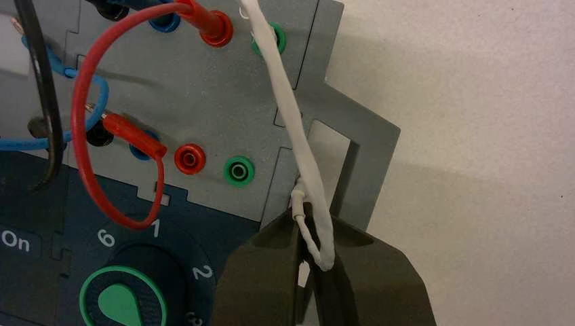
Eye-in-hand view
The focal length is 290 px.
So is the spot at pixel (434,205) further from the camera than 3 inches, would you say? yep
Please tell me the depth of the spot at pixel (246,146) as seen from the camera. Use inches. roughly 4.8 inches
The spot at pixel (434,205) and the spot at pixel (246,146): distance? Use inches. roughly 5.1 inches
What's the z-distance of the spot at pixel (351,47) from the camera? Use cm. roughly 16.8 centimetres
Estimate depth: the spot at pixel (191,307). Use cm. roughly 14.5 centimetres
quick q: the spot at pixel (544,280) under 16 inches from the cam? yep
